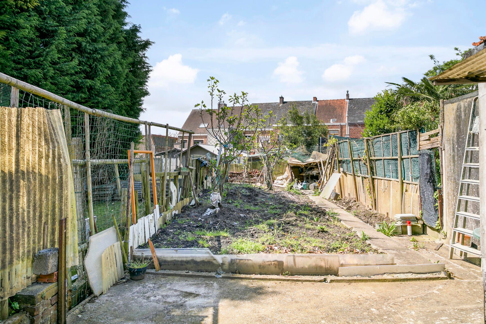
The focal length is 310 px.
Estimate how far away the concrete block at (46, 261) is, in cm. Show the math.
Edges: (45, 248), (45, 274)
Physical span ≈ 24.2 cm
Span in the image = 274 - 248 = 26 px
Depth = focal length * physical span / span in the image = 310 * 24.2 / 26 = 288.5 cm
